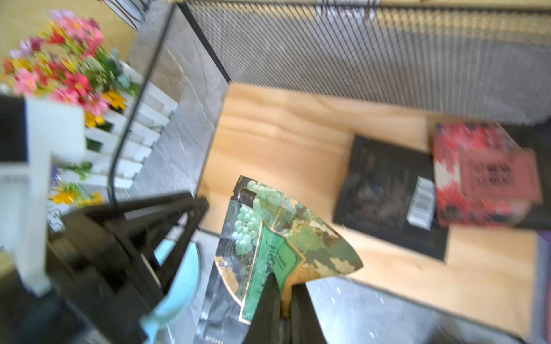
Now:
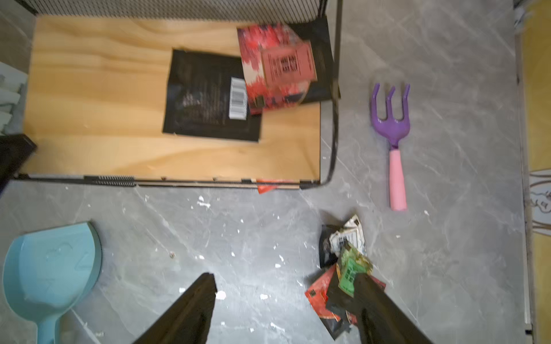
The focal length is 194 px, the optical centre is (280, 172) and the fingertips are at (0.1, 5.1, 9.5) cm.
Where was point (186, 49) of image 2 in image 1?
[367, 135]
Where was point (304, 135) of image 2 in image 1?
[510, 270]
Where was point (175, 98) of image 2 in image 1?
[351, 188]
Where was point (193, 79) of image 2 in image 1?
[375, 172]
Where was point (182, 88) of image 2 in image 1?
[360, 179]
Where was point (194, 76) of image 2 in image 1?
[376, 169]
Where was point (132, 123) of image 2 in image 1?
[300, 203]
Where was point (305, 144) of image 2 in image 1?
[511, 283]
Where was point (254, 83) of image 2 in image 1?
[447, 188]
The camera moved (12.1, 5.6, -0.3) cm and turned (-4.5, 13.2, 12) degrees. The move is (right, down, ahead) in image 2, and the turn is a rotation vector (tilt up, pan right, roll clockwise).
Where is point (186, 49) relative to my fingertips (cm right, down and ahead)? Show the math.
In image 1: (367, 135)
Lens distortion: small
Without the rotation = (367, 135) rotated by (4.5, -13.2, -12) degrees = (309, 110)
Parallax in x = 309 - 186 = 123 px
Pixels from centre = 309 - 280 = 29 px
Depth = (focal length · move right - pixels from centre · move ahead) / parallax = (194 · 12.1 - 29 · (-0.3)) / 123 = (2347.4 - (-8.7)) / 123 = 2356.1 / 123 = 19.2 cm
Right of the camera ≈ -9.4 cm
Down from the camera ≈ -11.4 cm
Offset = (right, down, depth) - fingertips = (-9.4, -11.4, 19.2) - (0.1, 5.1, 9.5) = (-9.5, -16.5, 9.7) cm
Between the fingers? no
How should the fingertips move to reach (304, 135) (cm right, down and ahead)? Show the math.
In image 1: (510, 270)
Lens distortion: small
Without the rotation = (510, 270) rotated by (4.5, -13.2, -12) degrees = (431, 200)
Parallax in x = 431 - 304 = 127 px
Pixels from centre = 431 - 280 = 151 px
Depth = (focal length · move right - pixels from centre · move ahead) / parallax = (194 · 12.1 - 151 · (-0.3)) / 127 = (2347.4 - (-45.3)) / 127 = 2392.7 / 127 = 18.8 cm
Right of the camera ≈ 2.3 cm
Down from the camera ≈ -3.4 cm
Offset = (right, down, depth) - fingertips = (2.3, -3.4, 18.8) - (0.1, 5.1, 9.5) = (2.2, -8.5, 9.3) cm
Between the fingers? no
